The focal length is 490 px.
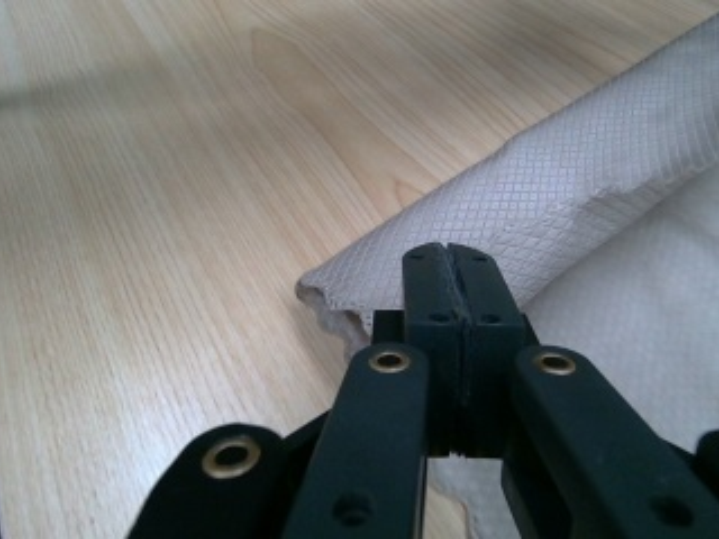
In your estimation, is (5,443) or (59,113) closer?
(5,443)

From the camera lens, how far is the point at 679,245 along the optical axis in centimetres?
14.7

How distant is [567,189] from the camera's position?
146mm

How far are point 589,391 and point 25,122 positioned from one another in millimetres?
241

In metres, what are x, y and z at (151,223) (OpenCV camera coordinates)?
(-0.071, -0.016, 0.176)

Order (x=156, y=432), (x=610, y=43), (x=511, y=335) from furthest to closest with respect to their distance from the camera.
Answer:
(x=610, y=43) > (x=156, y=432) > (x=511, y=335)

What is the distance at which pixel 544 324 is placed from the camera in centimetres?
13.2

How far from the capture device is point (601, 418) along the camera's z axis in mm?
58

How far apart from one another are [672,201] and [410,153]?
95mm

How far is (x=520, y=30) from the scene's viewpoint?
229mm

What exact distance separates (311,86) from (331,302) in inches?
4.87

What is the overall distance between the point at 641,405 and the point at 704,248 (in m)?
0.060

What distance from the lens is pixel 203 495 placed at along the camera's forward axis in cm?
5.5

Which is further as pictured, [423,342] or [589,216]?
[589,216]

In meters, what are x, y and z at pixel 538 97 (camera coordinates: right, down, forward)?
(0.075, -0.072, 0.199)

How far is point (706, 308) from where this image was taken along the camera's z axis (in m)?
0.134

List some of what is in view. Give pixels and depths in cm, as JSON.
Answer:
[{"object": "cloth", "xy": [603, 169], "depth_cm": 15.2}]

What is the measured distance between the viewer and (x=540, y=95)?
0.200 meters
